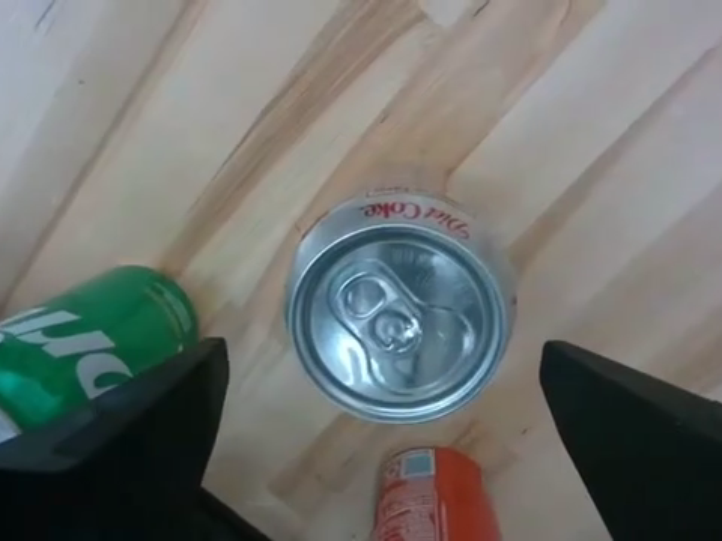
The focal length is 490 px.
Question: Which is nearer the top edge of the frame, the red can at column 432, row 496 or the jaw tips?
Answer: The jaw tips are closer to the top edge than the red can at column 432, row 496.

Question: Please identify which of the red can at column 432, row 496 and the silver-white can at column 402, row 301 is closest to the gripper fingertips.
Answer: In the comparison of the red can at column 432, row 496 and the silver-white can at column 402, row 301, the gripper's nearest is the silver-white can.

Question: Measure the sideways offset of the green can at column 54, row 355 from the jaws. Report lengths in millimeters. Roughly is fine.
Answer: The lateral move that lines the hand up with the green can at column 54, row 355 is 111 mm left.

